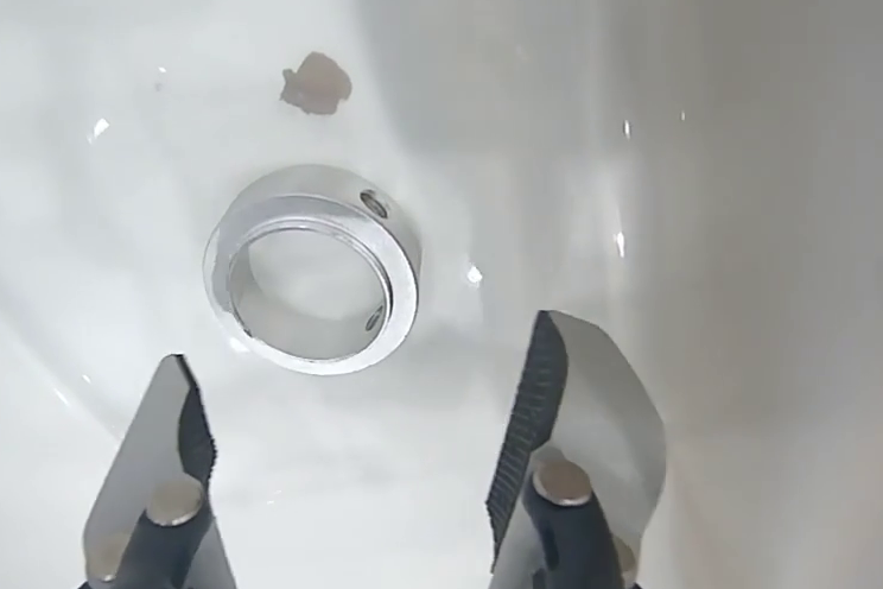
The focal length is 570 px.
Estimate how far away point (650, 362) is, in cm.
15.1
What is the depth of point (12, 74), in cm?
12.4
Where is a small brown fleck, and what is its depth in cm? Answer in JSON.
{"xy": [316, 86], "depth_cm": 11.9}
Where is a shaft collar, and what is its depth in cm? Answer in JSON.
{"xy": [317, 195], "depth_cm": 13.1}
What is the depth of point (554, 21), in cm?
10.5
